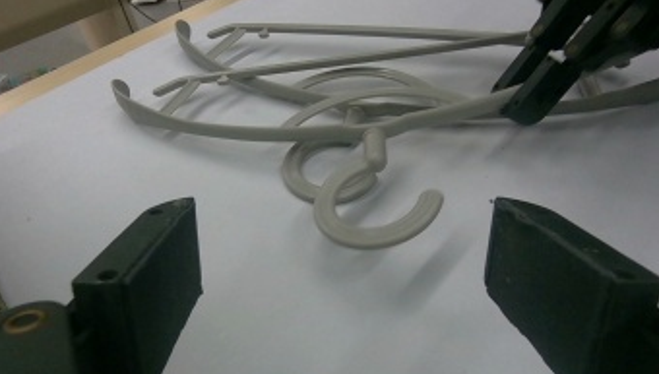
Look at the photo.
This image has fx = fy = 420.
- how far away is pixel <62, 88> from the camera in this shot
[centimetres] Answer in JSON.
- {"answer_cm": 38.8}
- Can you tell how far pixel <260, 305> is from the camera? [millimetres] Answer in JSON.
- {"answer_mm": 205}
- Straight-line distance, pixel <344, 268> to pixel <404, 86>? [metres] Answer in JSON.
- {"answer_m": 0.162}
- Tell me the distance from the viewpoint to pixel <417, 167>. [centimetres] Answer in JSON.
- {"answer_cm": 27.0}
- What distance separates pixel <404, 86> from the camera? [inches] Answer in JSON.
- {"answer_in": 12.6}
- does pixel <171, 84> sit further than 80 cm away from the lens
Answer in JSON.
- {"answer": false}
